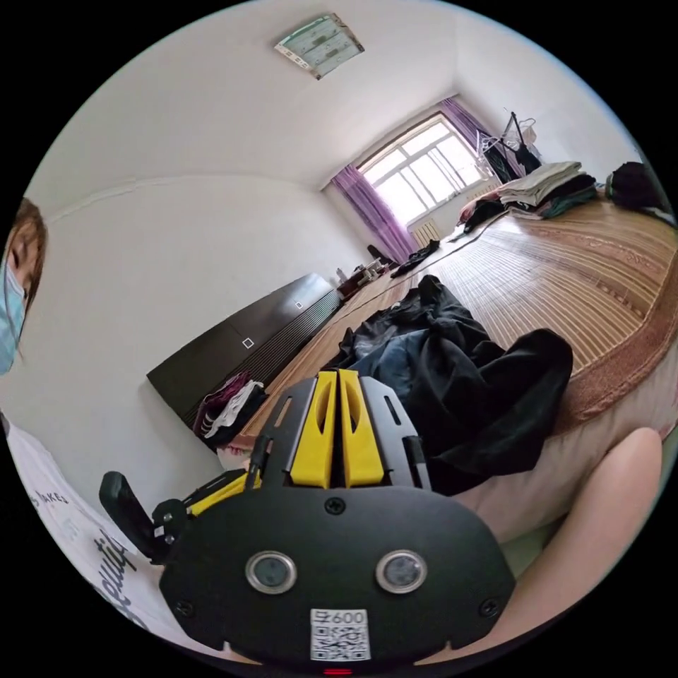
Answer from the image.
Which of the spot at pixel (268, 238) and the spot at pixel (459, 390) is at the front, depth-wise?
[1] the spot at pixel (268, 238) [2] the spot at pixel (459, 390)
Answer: [2]
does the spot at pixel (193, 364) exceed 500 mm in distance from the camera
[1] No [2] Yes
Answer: [2]
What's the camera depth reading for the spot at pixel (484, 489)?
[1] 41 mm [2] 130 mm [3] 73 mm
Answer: [2]
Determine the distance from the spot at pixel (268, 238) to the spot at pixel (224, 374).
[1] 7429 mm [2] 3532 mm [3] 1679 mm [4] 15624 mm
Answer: [3]
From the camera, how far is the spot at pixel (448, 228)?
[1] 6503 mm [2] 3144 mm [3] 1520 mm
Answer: [2]
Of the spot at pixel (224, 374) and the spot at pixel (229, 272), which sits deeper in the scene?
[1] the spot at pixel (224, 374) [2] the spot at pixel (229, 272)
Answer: [2]
